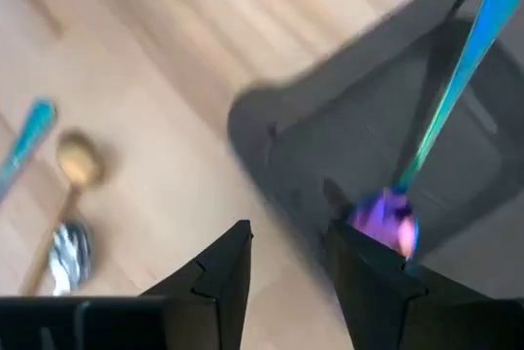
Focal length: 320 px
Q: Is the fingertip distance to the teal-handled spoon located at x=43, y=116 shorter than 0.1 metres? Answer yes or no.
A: No.
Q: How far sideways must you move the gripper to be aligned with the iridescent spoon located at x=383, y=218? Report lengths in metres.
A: The left/right displacement of the iridescent spoon located at x=383, y=218 relative to the tool tip is 0.062 metres right.
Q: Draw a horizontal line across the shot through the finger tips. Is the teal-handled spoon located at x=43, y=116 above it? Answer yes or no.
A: Yes.
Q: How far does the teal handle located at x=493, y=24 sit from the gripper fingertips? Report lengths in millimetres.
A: Straight-line range from the fingertips to the teal handle located at x=493, y=24: 180 millimetres.
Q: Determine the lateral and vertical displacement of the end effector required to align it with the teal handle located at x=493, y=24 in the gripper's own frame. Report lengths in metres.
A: To line the gripper up with the teal handle located at x=493, y=24 in its own frame, it should move 0.124 metres right and 0.075 metres up.
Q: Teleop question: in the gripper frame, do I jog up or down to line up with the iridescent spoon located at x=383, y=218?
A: For pointing at the iridescent spoon located at x=383, y=218, the required vertical shift in the gripper frame is down.
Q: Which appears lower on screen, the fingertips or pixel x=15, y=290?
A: Pixel x=15, y=290 is lower in the picture.
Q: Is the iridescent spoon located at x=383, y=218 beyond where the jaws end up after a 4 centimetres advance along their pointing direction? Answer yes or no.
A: Yes.
